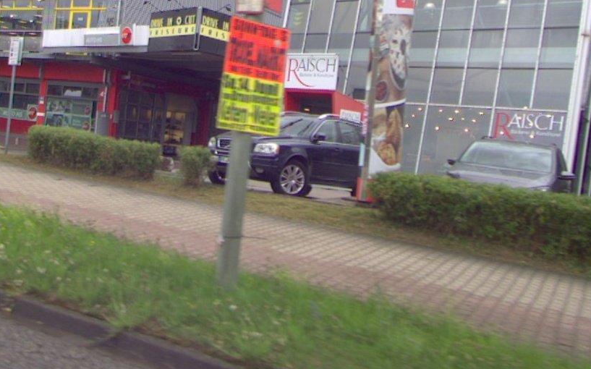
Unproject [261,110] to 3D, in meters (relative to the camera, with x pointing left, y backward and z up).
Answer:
(0.29, -5.81, 0.58)

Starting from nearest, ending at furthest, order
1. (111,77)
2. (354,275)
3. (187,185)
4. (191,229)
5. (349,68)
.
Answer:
(354,275) → (191,229) → (187,185) → (349,68) → (111,77)

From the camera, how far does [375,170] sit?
41.1 feet

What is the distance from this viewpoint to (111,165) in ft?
44.2

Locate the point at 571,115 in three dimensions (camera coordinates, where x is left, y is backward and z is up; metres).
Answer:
(-7.98, -22.41, 2.02)

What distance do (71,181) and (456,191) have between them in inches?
250

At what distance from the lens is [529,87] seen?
88.9ft

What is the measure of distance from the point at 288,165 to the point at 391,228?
2859 millimetres

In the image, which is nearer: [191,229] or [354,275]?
[354,275]

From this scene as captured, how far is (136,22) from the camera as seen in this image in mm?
33064

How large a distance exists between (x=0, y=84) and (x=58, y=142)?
25.8m

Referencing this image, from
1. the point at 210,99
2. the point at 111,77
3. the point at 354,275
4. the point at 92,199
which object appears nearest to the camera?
the point at 354,275

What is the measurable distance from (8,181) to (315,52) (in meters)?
15.4

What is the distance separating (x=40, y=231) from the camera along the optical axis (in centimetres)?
667

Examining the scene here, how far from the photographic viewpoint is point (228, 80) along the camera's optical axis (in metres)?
5.58

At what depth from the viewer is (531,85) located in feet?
88.8

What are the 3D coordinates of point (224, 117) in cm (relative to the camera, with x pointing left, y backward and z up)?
(56, -557, 50)

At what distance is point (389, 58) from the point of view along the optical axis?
1250cm

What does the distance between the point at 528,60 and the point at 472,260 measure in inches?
593

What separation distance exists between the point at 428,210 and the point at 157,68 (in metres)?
25.5

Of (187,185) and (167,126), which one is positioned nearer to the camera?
(187,185)

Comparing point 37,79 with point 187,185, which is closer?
point 187,185

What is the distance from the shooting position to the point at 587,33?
22536 mm
